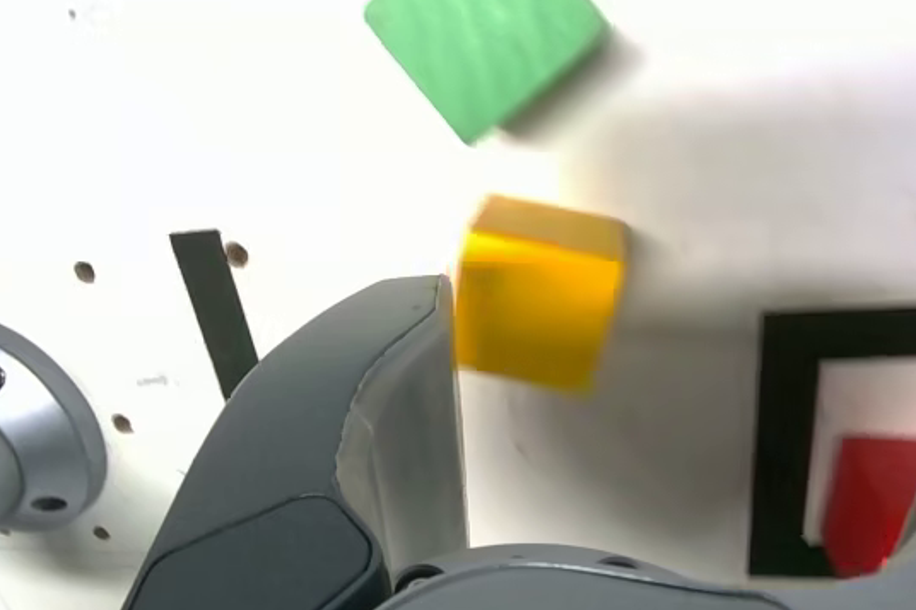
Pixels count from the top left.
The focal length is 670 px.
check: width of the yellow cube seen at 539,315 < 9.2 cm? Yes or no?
yes
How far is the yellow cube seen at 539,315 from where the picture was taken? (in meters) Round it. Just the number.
0.17
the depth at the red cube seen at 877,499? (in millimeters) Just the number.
183
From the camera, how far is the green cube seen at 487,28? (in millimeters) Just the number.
144
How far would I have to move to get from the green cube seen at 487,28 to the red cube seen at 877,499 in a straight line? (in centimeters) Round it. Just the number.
16
